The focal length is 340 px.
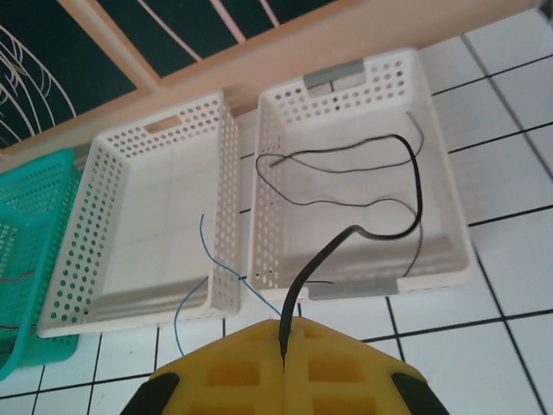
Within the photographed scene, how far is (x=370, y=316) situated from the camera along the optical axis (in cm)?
36.7

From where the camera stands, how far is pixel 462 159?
0.410 meters

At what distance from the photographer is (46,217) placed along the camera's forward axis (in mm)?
656

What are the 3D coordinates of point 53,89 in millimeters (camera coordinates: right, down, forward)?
(-351, -191, 531)

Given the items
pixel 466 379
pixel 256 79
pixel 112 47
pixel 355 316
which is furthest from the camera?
pixel 256 79

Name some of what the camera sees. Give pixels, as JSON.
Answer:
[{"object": "blue cable", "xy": [206, 252]}, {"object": "black cable", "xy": [335, 242]}]

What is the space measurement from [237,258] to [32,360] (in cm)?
28.0

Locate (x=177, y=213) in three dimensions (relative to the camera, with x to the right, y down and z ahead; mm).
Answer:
(-156, 3, 539)

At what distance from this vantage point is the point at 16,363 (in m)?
0.383

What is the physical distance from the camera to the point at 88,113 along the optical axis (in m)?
0.578

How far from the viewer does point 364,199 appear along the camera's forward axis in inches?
16.93

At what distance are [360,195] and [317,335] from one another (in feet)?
1.220

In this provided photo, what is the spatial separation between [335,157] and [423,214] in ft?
0.471

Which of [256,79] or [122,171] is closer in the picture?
[256,79]

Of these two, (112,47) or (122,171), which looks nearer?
(112,47)

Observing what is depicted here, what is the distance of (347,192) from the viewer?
444 mm

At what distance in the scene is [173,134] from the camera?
580mm

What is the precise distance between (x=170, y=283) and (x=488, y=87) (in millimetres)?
503
